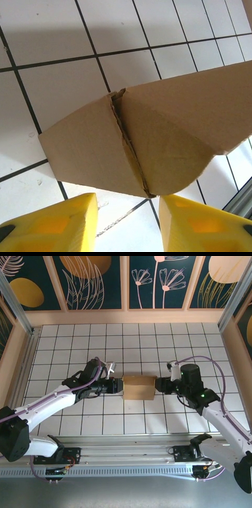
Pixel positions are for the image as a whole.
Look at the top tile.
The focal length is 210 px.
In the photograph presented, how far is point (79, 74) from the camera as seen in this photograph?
0.25 m

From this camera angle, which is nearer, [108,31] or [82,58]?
[82,58]

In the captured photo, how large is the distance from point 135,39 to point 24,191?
9.84 inches

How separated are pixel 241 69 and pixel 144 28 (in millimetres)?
228

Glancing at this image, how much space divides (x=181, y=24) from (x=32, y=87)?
298 mm

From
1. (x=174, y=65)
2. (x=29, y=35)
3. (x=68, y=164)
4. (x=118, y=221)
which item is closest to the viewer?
(x=68, y=164)

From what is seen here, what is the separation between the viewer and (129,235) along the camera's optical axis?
253 millimetres

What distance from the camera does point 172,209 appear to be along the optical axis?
7.4 centimetres

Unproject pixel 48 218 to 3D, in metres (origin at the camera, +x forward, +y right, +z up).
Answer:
(0.071, -0.027, -0.032)

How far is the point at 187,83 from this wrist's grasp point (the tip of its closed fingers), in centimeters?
6.5

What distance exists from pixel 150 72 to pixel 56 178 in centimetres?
20.2

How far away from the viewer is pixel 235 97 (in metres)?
0.10

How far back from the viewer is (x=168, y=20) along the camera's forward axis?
14.23 inches

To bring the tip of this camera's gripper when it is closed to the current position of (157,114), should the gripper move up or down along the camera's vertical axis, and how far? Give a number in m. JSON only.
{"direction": "up", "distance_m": 0.039}

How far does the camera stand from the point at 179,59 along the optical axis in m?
0.36

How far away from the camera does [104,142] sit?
10.9 cm

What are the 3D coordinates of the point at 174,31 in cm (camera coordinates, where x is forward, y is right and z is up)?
(36.5, 8.5, 16.6)

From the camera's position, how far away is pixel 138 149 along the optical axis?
3.69 inches

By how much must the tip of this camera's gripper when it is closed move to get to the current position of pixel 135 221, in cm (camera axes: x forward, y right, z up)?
(16.8, 1.2, -8.7)

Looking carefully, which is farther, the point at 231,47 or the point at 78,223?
the point at 231,47

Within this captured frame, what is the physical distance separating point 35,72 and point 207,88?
7.33 inches

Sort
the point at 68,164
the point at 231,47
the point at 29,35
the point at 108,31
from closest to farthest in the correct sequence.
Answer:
the point at 68,164 < the point at 29,35 < the point at 108,31 < the point at 231,47

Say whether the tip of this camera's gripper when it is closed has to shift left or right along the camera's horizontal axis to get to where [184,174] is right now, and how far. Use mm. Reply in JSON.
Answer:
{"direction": "right", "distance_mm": 21}

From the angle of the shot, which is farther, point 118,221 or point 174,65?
point 174,65

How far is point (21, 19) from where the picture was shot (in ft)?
0.73

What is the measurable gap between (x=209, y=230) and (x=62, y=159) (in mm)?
133

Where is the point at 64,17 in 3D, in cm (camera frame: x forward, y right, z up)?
(25.1, -7.5, 13.3)
